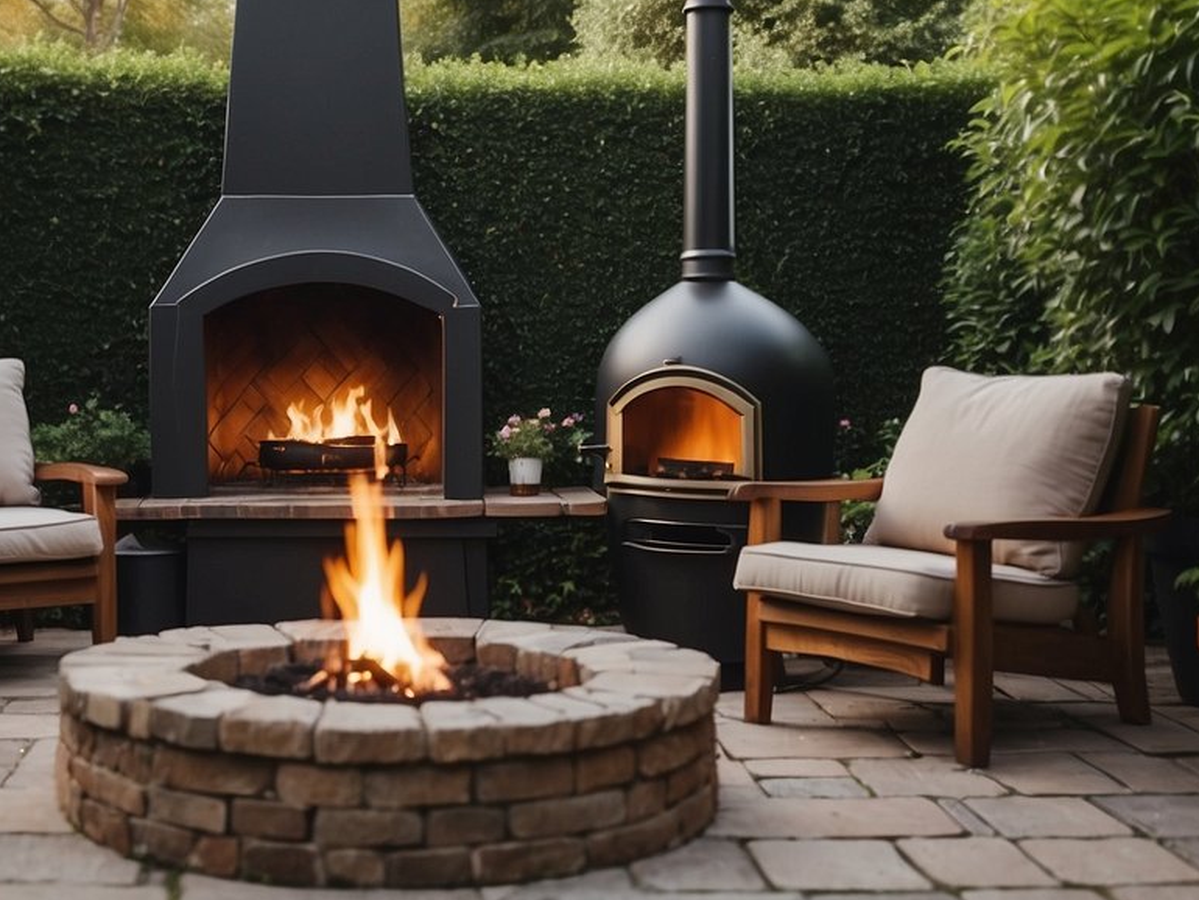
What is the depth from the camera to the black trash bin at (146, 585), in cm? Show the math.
Edge pixels: (134, 535), (134, 636)
Real size parallel to the image plane: about 35.1 cm
Apparent size = 636 - 535 = 101 px
Focal length: about 1460 px
Depth = focal length * real size / apparent size = 1460 * 35.1 / 101 = 507.4 cm
